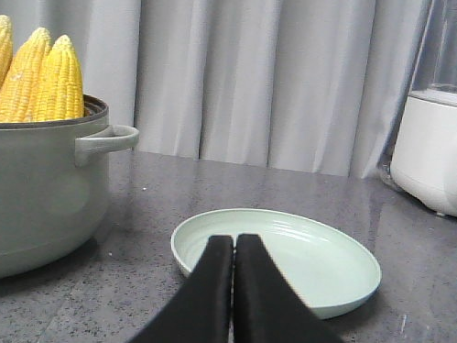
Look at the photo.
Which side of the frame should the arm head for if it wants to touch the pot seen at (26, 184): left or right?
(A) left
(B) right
(A) left
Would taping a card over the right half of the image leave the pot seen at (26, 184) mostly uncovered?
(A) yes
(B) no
(A) yes
